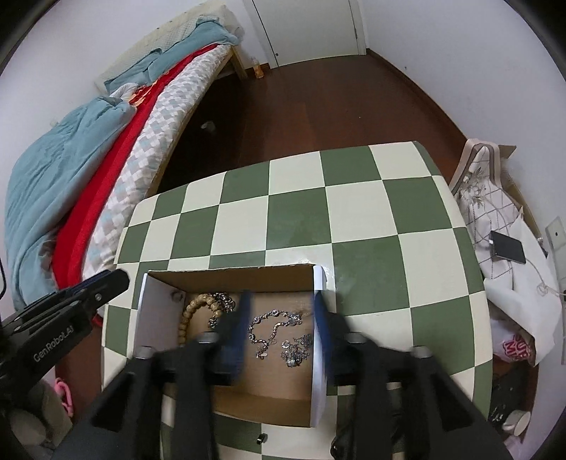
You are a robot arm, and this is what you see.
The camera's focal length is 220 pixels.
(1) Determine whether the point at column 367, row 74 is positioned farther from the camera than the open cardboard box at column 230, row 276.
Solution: yes
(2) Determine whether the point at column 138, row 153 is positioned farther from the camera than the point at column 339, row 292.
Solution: yes
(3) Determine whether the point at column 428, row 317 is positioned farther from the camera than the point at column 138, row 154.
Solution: no
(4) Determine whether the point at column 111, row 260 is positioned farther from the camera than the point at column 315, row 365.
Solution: yes
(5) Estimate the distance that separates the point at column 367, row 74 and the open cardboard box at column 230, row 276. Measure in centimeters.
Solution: 174.9 cm
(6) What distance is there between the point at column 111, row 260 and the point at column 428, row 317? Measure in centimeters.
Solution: 54.6 cm
